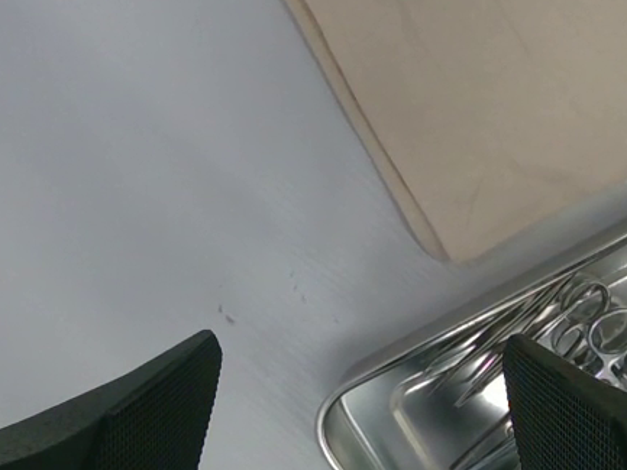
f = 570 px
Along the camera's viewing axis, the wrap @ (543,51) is 27.8 cm out.
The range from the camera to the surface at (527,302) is 29.4 cm.
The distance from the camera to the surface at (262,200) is 31.1 cm.
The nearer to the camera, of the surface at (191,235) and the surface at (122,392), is the surface at (122,392).
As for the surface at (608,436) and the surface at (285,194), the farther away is the surface at (285,194).
